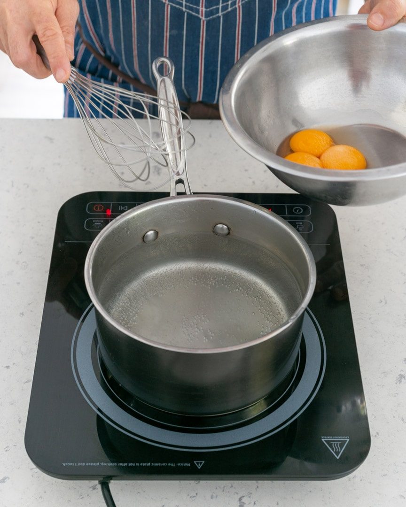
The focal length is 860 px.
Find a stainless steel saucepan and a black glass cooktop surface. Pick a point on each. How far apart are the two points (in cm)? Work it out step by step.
Stainless steel saucepan: pixel (199, 294), depth ~ 75.0 cm
Black glass cooktop surface: pixel (180, 442), depth ~ 63.8 cm
Gap in the image plane ~ 10.6 cm
Depth gap = 75.0 - 63.8 = 11.2 cm
Distance = sqrt(gap in the image plane**2 + depth gap**2) = sqrt(10.6**2 + 11.2**2) = 15.4 cm
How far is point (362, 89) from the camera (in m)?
0.796
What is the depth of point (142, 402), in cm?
66.1
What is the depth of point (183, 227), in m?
0.746
